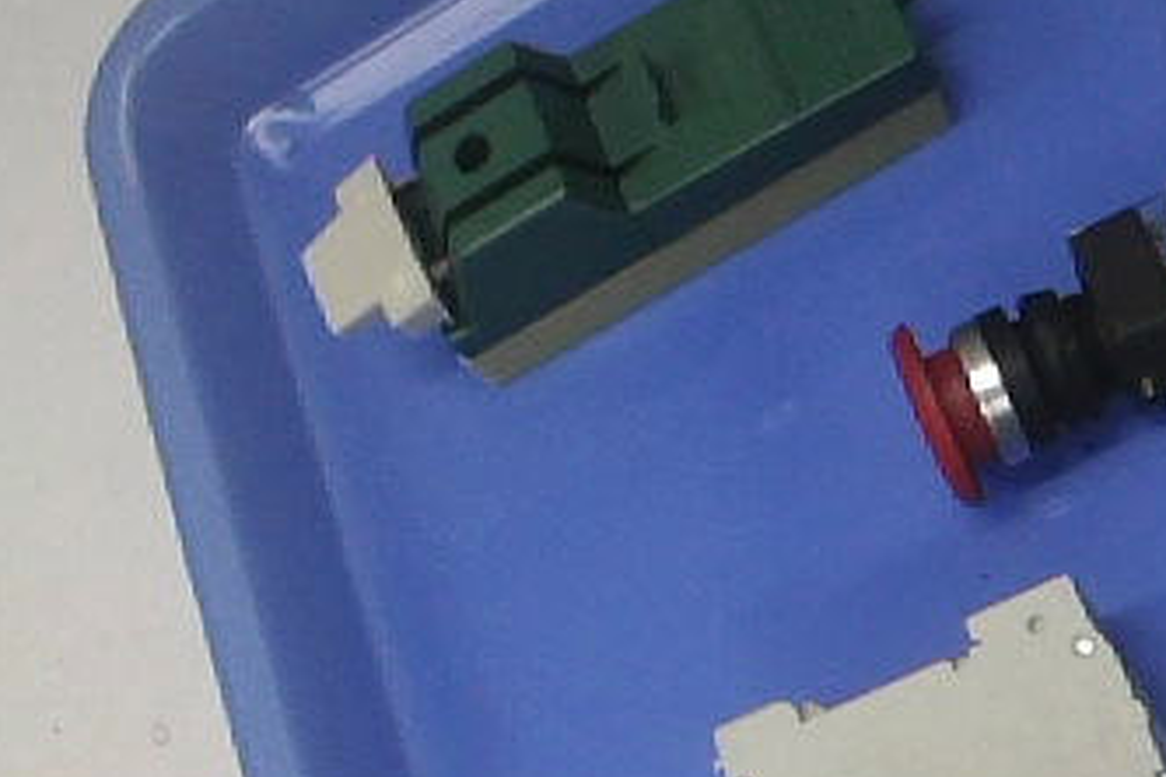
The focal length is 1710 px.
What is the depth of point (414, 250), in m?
0.36
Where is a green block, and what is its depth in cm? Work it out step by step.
Pixel: (597, 173)
Endpoints: (615, 32), (739, 248)
Span in pixels = √((739 − 615)² + (248 − 32)²) = 249 px
Real span ≈ 5.1 cm
Distance from the camera = focal length × real span ÷ span in pixels = 1710 × 5.1 ÷ 249 = 35.0 cm
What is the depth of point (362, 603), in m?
0.40
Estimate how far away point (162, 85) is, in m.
0.42
